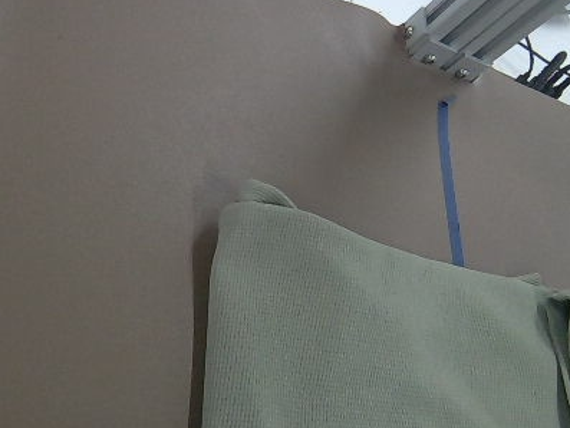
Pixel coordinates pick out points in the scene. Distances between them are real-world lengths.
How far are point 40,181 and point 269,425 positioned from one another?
165 millimetres

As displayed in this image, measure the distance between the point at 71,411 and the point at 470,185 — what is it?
0.325 m

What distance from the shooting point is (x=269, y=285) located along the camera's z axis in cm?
36.5

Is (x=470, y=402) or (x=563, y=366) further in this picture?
(x=563, y=366)

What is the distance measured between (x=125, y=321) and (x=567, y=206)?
0.382 meters

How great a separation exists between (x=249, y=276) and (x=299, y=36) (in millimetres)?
188

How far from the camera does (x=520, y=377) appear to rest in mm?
438

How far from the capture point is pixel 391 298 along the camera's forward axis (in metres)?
0.408

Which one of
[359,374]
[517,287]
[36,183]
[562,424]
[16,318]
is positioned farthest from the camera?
[517,287]

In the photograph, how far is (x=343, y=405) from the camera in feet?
1.174

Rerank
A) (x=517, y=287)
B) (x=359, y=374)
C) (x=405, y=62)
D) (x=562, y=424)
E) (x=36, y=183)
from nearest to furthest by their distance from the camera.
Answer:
(x=36, y=183), (x=359, y=374), (x=562, y=424), (x=517, y=287), (x=405, y=62)

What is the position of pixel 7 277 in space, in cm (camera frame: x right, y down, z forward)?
(-12.5, 2.9, 29.2)

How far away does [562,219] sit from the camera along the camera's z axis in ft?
1.756

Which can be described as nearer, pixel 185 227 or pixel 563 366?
pixel 185 227

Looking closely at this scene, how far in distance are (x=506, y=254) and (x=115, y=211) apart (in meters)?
0.284

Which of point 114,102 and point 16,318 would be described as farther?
point 114,102

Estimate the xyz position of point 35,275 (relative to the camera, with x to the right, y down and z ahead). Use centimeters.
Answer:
(-11.5, 2.8, 29.9)

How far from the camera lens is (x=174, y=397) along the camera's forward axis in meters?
0.311

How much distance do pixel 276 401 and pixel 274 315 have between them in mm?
46

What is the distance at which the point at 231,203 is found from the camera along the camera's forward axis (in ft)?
1.229

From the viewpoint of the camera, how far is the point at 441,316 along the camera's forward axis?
16.65 inches

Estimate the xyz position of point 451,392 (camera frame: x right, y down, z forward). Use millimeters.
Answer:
(98, 106, 402)

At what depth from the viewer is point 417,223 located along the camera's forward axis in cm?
44.8
